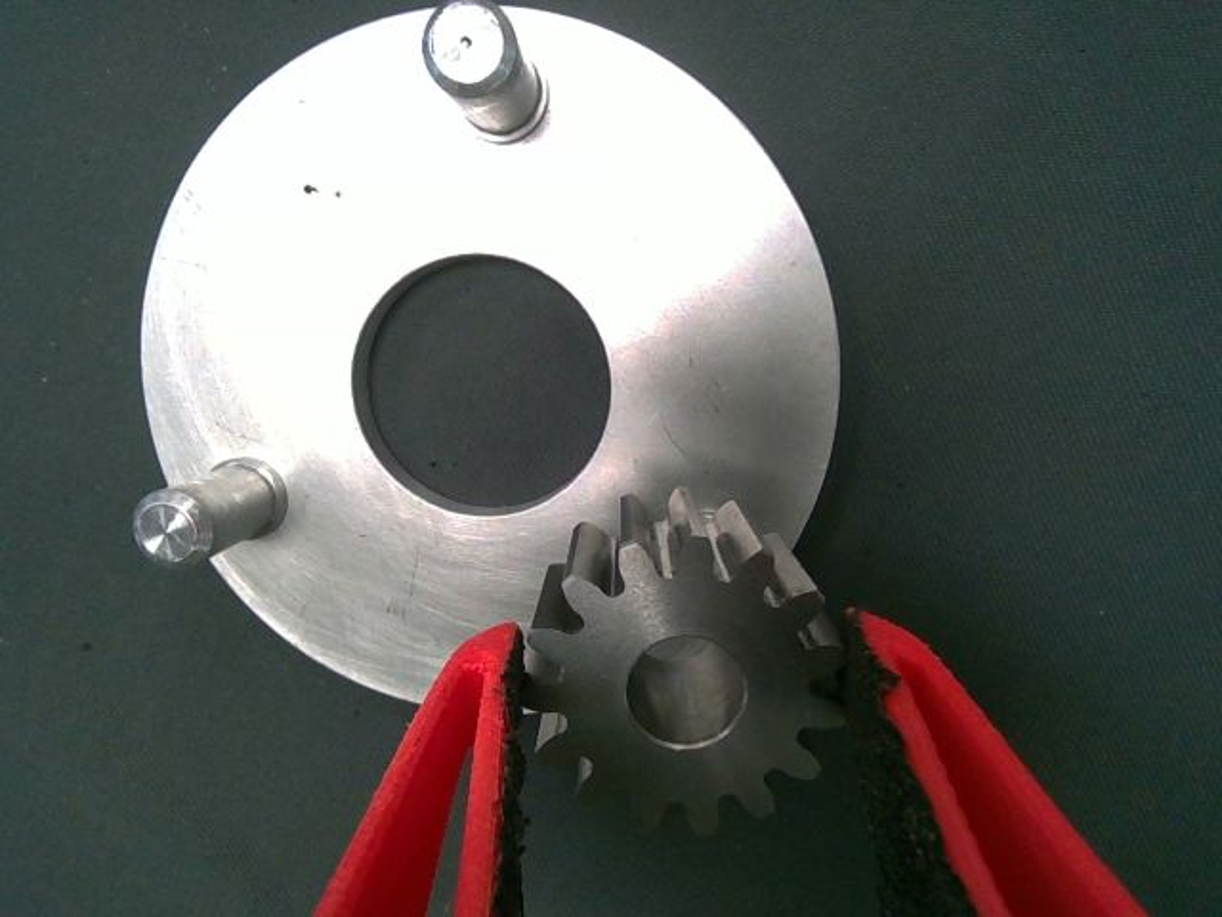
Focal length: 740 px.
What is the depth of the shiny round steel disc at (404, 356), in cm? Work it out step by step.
True span ≈ 13.0 cm
Opposite edges: (160, 460), (789, 193)
Span in pixels = sqrt((789 - 160)^2 + (460 - 193)^2) = 683 px
Distance from the camera = focal length * true span / span in pixels = 740 * 13.0 / 683 = 14.1 cm
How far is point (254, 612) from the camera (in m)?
0.157
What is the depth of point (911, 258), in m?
0.139
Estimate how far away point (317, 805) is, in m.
0.165
